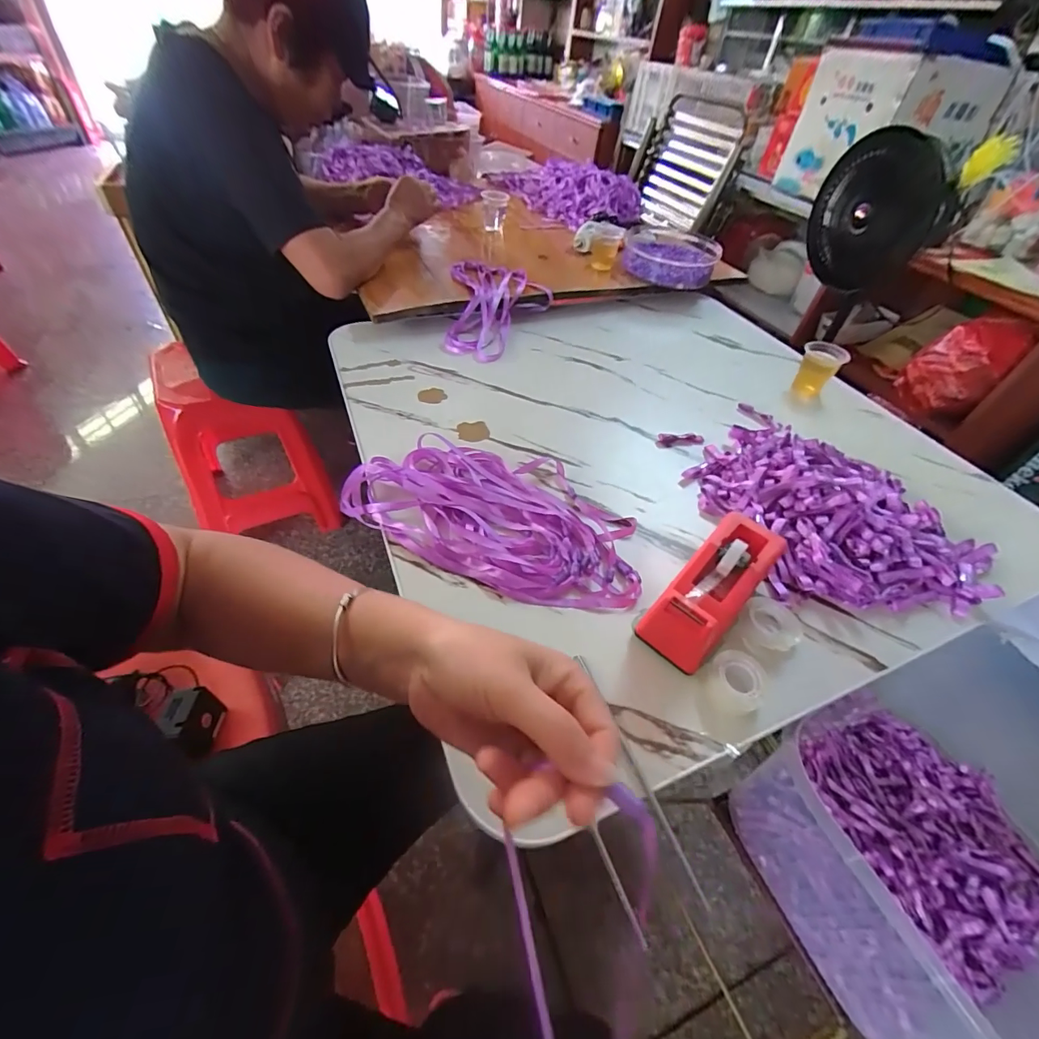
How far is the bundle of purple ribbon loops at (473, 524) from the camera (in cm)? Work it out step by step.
Endpoints: (354, 470), (642, 591)
Physical span ≈ 34.0 cm
Span in pixels = √((642 − 354)² + (591 − 470)²) = 312 px
Focal length ≈ 450 px
Depth = focal length × physical span ÷ span in pixels = 450 × 34.0 ÷ 312 = 49.0 cm
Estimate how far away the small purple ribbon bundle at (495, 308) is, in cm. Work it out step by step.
Endpoints: (444, 349), (551, 293)
Physical span ≈ 21.1 cm
Span in pixels = √((551 − 444)² + (349 − 293)²) = 121 px
Depth = focal length × physical span ÷ span in pixels = 450 × 21.1 ÷ 121 = 78.5 cm
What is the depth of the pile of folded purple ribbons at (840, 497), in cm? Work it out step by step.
Endpoints: (702, 453), (1002, 594)
Physical span ≈ 40.3 cm
Span in pixels = √((1002 − 702)² + (594 − 453)²) = 331 px
Depth = focal length × physical span ÷ span in pixels = 450 × 40.3 ÷ 331 = 54.8 cm
